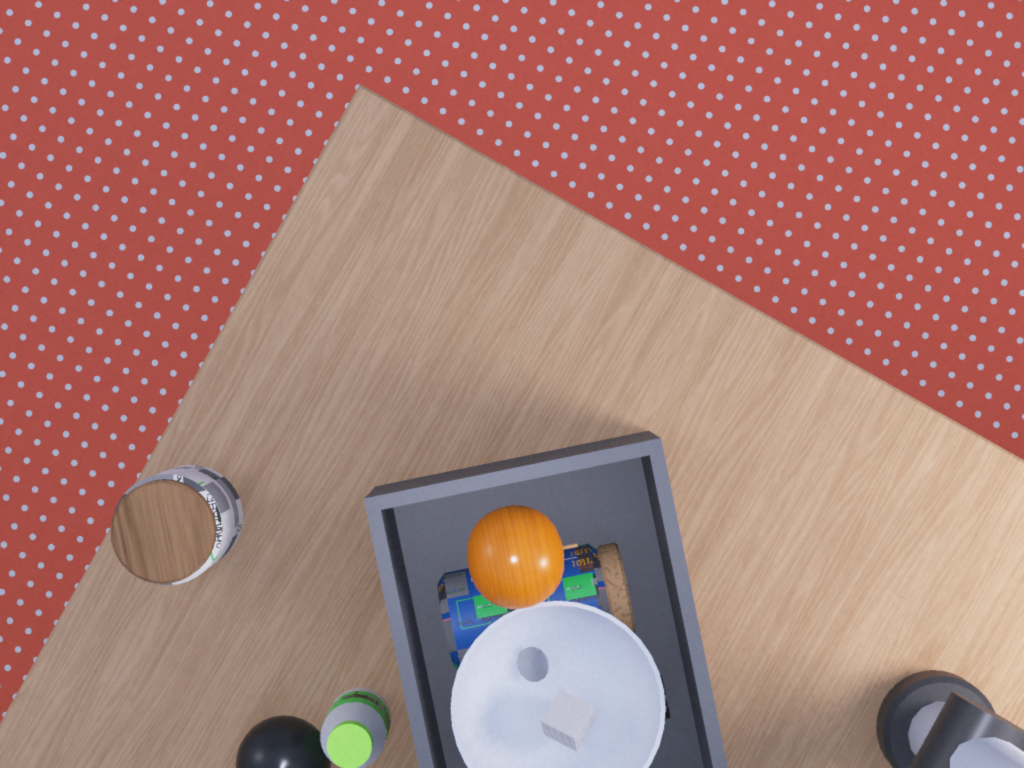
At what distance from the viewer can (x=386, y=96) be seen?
2319 mm

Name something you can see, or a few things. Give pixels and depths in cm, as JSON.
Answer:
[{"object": "jar", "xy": [176, 524], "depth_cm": 135.6}, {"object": "bowl", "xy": [578, 669], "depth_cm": 142.1}]

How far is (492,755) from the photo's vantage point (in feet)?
4.612

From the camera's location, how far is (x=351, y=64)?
2319mm

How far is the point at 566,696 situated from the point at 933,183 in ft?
3.650

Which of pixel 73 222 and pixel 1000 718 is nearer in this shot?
pixel 1000 718

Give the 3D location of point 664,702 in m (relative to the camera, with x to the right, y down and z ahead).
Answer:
(0.102, 0.213, 1.386)

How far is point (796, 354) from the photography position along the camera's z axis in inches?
58.50

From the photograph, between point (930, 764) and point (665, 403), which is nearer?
point (930, 764)

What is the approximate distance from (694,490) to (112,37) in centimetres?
111.2

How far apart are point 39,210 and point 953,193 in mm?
1023

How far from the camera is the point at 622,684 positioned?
1416 millimetres

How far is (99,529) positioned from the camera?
7.638ft

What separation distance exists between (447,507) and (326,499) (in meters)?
0.087

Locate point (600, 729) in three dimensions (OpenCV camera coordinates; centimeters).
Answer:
(6.1, 23.6, 141.8)

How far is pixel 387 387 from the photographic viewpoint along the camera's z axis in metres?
1.486

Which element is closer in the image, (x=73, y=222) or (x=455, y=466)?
(x=455, y=466)

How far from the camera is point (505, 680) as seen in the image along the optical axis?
4.660ft
